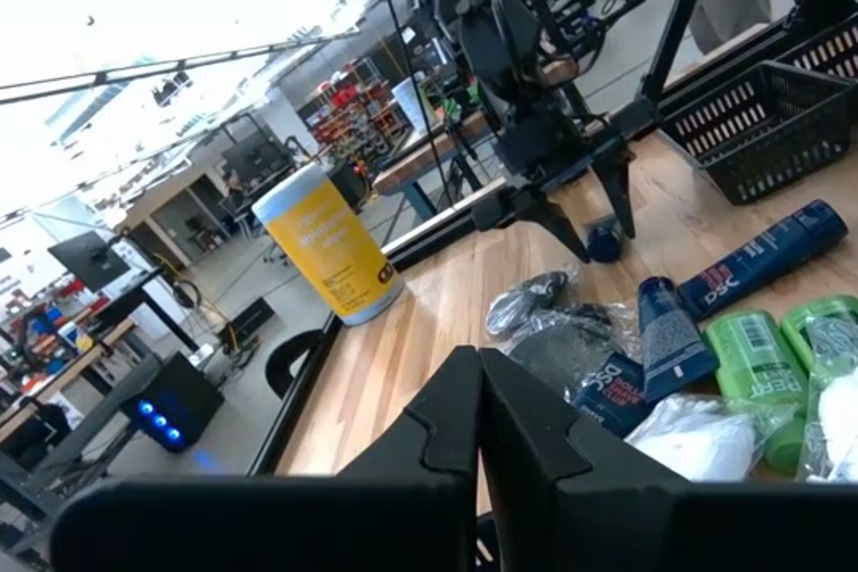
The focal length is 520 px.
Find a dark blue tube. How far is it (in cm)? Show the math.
Location: (809, 231)
Edge pixels: (750, 242), (772, 279)
Span in pixels = √((772 − 750)² + (279 − 242)²) = 43 px
Real span ≈ 2.8 cm
Depth = focal length × real span / span in pixels = 520 × 2.8 / 43 = 33.9 cm
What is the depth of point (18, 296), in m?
3.954
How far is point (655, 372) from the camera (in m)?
0.303
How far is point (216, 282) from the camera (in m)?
5.096
